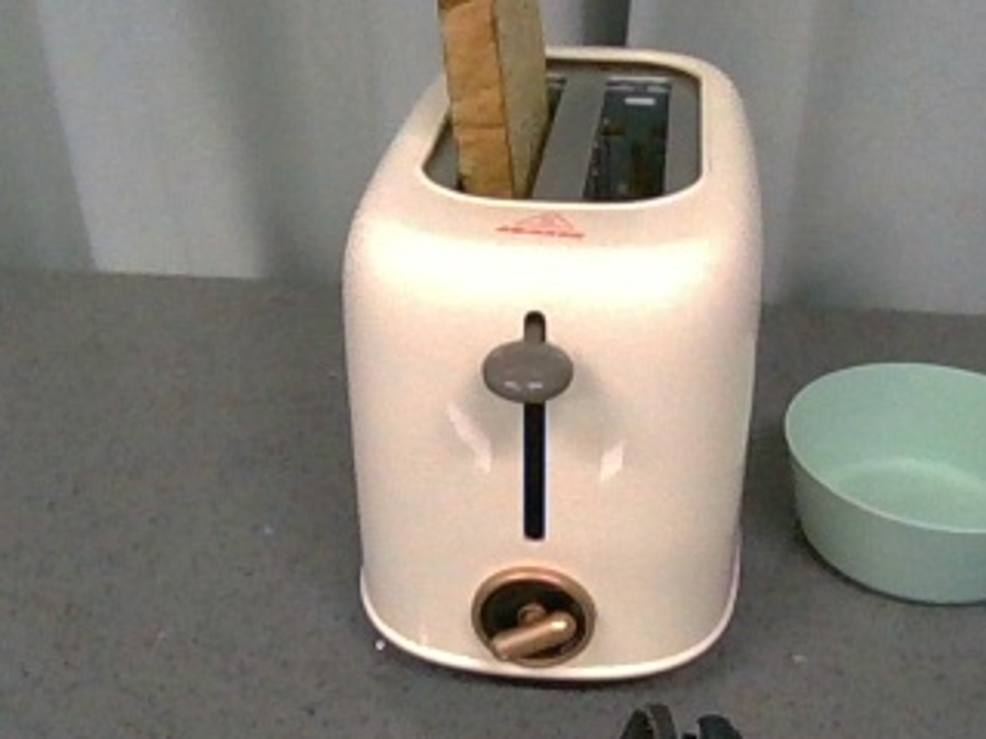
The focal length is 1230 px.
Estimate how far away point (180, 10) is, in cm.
60.9
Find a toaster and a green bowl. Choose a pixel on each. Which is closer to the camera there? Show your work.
Toaster: pixel (550, 343), depth ≈ 33.5 cm
Green bowl: pixel (941, 478), depth ≈ 53.5 cm
Depths: 33.5 < 53.5
Answer: toaster
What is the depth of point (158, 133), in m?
0.65
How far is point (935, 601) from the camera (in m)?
0.46
